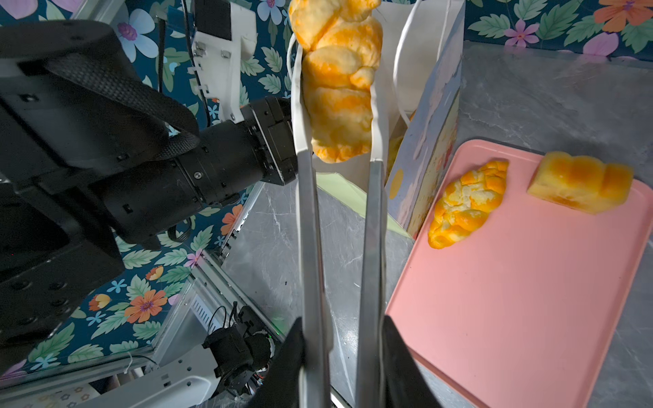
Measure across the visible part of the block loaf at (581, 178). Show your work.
Physical size ≈ 7.8 cm
Edges: (574, 208), (587, 156)
Size in the image = √((587 - 574)² + (208 - 156)²) = 54 px
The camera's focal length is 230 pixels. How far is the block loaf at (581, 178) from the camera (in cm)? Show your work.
Distance from the camera = focal length · physical size / size in the image = 230 · 7.8 / 54 = 33.2 cm
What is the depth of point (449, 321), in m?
0.38
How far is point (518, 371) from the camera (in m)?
0.34
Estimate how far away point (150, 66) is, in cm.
41.9
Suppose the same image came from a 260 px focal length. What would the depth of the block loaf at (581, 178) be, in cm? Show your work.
Distance from the camera = focal length · physical size / size in the image = 260 · 7.8 / 54 = 37.6 cm
